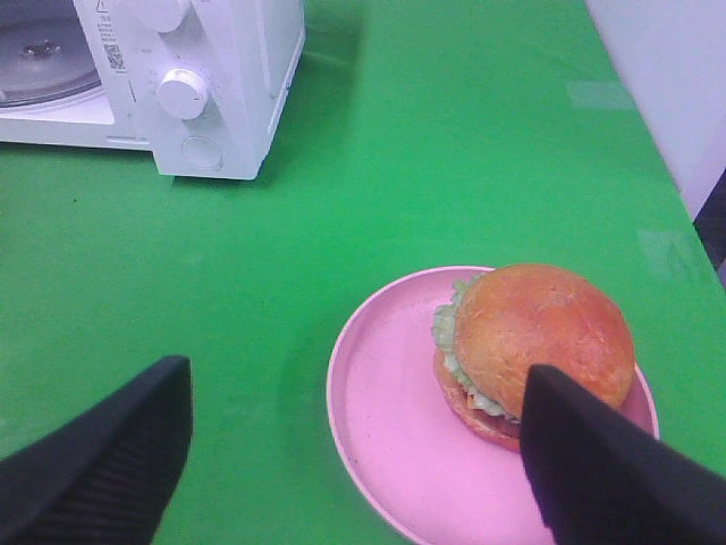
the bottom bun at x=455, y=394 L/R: right
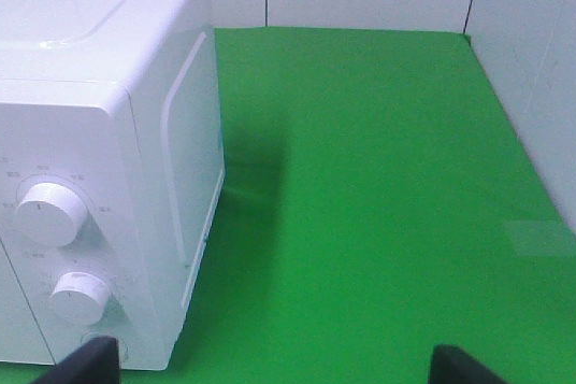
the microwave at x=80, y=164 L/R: left
